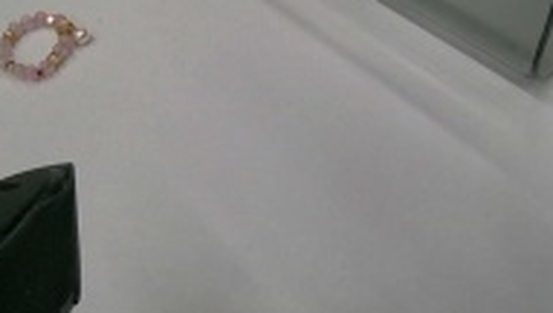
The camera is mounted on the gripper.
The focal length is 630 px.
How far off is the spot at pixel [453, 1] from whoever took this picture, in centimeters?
roughly 16.7 cm
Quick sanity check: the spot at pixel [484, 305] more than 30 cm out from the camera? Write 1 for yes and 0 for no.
0
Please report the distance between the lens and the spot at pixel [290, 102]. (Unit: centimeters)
roughly 17.5 cm
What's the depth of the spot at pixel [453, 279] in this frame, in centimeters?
roughly 14.0 cm
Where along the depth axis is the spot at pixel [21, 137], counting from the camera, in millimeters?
roughly 178 mm
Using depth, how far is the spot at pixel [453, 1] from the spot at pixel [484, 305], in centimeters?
roughly 8.0 cm
